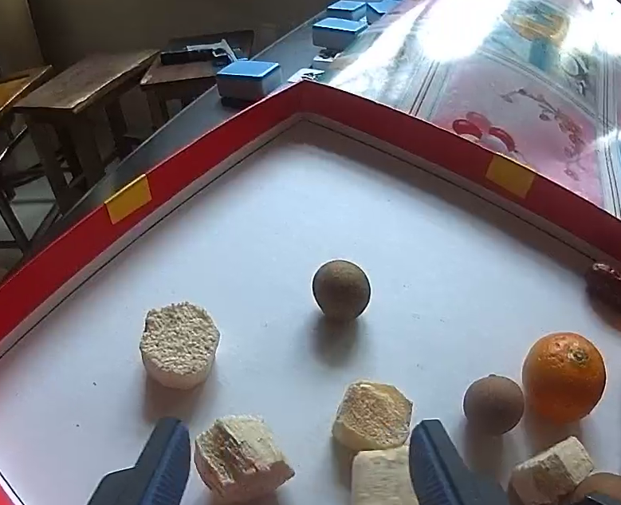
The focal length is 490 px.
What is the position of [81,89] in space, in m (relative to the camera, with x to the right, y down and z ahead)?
(-0.576, -0.432, 1.117)

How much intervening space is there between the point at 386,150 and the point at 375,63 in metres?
0.101

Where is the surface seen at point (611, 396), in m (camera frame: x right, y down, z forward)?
(0.127, 0.056, 0.172)

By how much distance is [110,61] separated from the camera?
1.249m

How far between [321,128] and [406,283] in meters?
0.127

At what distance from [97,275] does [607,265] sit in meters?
0.253

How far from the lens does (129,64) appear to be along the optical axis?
1205 mm

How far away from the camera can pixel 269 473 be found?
130 mm

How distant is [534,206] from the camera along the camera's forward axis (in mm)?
238

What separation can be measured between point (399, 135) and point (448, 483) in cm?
21.5

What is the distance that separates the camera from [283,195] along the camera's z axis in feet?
0.815

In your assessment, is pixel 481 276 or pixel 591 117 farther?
pixel 591 117

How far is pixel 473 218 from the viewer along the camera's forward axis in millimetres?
243

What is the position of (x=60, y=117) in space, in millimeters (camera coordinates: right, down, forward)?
(-605, -348, 1069)

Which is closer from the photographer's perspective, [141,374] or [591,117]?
[141,374]

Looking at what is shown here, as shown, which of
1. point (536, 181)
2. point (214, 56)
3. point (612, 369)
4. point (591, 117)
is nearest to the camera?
point (612, 369)

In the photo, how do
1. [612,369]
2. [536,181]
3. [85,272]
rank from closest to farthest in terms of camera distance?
[612,369], [85,272], [536,181]

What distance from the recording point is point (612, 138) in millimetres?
340

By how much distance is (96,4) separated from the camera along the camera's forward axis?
1.461m

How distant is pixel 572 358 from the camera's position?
0.154 meters

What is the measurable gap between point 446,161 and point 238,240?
0.121 metres

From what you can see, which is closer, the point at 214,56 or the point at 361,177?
the point at 361,177
